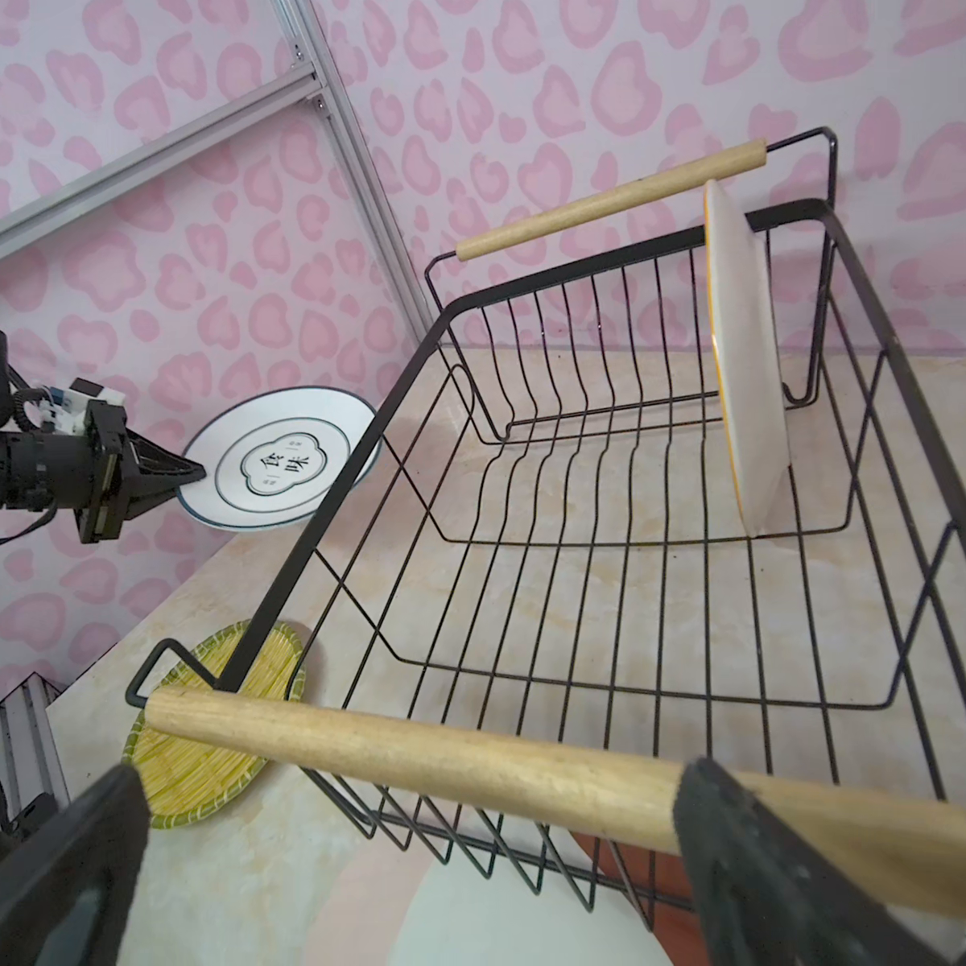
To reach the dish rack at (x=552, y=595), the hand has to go right.
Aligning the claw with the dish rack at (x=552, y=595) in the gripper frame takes 12.1 cm right and 17.9 cm down.
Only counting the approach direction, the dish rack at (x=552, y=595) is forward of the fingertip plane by 28.6 cm.
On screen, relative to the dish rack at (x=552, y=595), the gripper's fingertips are lower.
